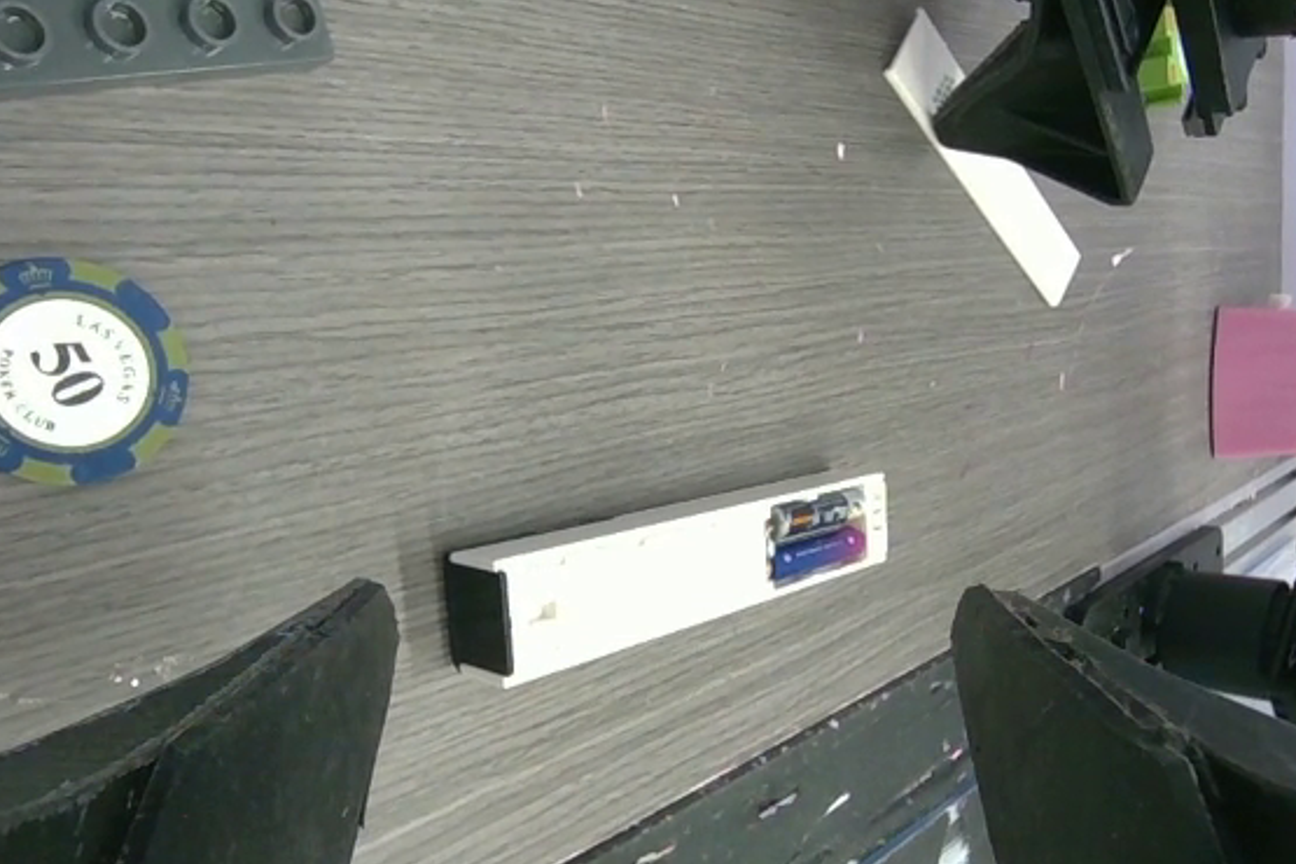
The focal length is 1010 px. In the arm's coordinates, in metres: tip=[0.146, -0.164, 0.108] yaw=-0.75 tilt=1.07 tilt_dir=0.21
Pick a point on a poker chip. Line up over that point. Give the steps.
Poker chip: pixel (52, 353)
Spot straight below the gripper: (354, 540)
Gap right in the image ≈ -0.057 m
Gap up in the image ≈ 0.039 m
Image right, in the arm's axes = (cos(yaw), sin(yaw)) = (cos(-0.75), sin(-0.75)) = (0.732, -0.682)
Image up, in the arm's axes = (-sin(yaw), cos(yaw)) = (0.682, 0.732)
Move = gap right · image right + gap up · image up = -0.057 · (0.732, -0.682) + 0.039 · (0.682, 0.732) = (-0.015, 0.067) m
Target = tip + move = (0.146, -0.164) + (-0.015, 0.067) = (0.131, -0.097) m
Distance to move = √((-0.015)² + 0.067²) = 0.069 m
Lined up before the move (within 0.02 m)? 0.069 ≥ 0.02, so no
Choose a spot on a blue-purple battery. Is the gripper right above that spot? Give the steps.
Blue-purple battery: pixel (837, 547)
Spot straight below the gripper: (354, 540)
Gap right in the image ≈ 0.145 m
Gap up in the image ≈ -0.013 m
Image right, in the arm's axes = (cos(yaw), sin(yaw)) = (cos(-0.75), sin(-0.75)) = (0.732, -0.682)
Image up, in the arm's axes = (-sin(yaw), cos(yaw)) = (0.682, 0.732)
Move = gap right · image right + gap up · image up = 0.145 · (0.732, -0.682) + (-0.013) · (0.682, 0.732) = (0.097, -0.108) m
Target = tip + move = (0.146, -0.164) + (0.097, -0.108) = (0.243, -0.272) m
Distance to move = √(0.097² + (-0.108)²) = 0.145 m
Lined up (within 0.02 m)? 0.145 ≥ 0.02, so no
